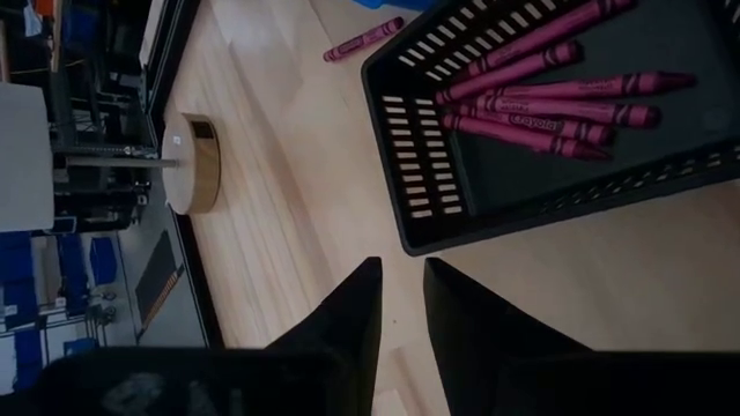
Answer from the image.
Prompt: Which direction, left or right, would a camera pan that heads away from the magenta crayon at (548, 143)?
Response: Left

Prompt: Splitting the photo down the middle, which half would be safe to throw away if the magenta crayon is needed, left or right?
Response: Left

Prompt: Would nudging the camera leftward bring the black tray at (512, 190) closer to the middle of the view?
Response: No

